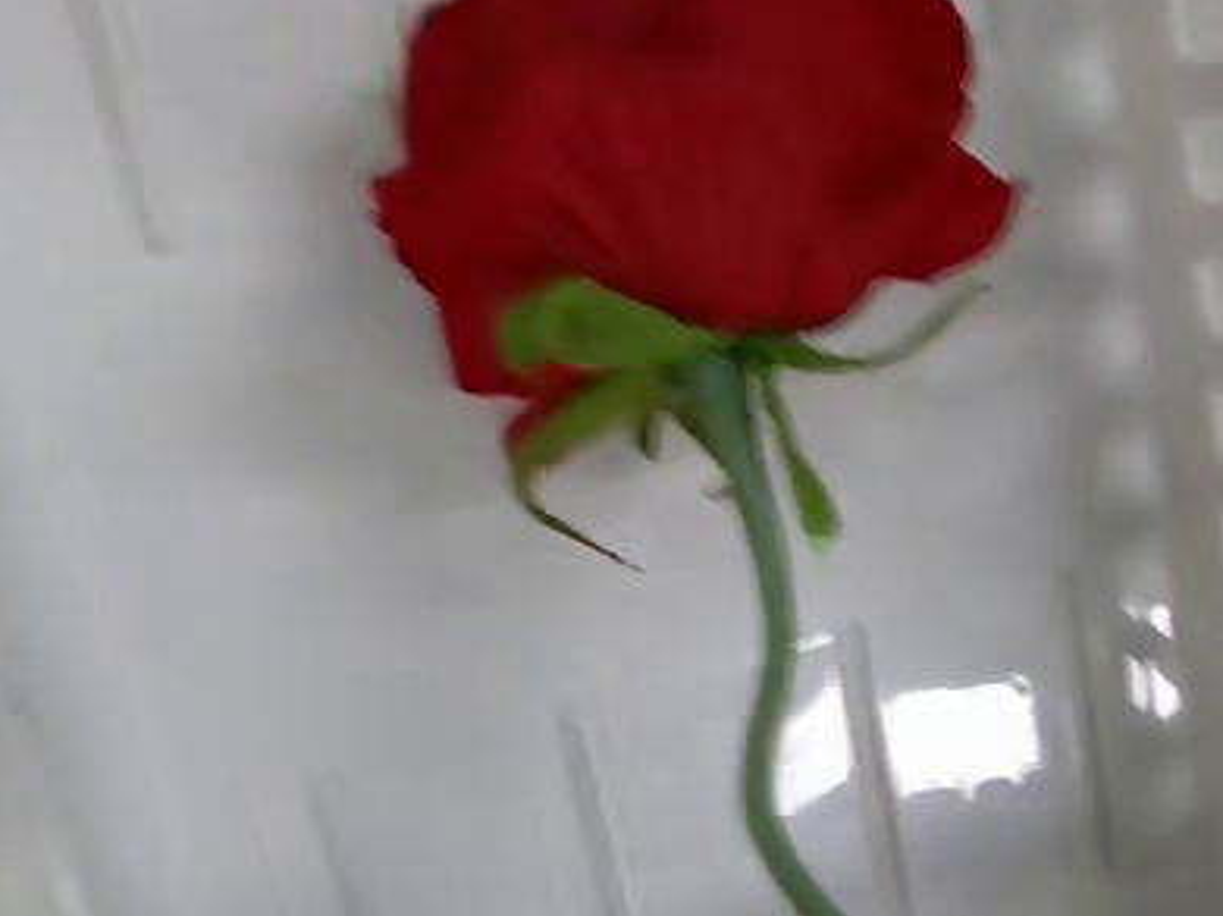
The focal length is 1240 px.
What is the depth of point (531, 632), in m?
0.236
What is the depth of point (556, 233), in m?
0.155
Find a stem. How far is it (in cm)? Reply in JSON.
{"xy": [722, 403], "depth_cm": 17.0}
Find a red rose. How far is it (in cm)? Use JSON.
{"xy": [716, 101], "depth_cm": 15.1}
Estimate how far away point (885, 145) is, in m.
0.162
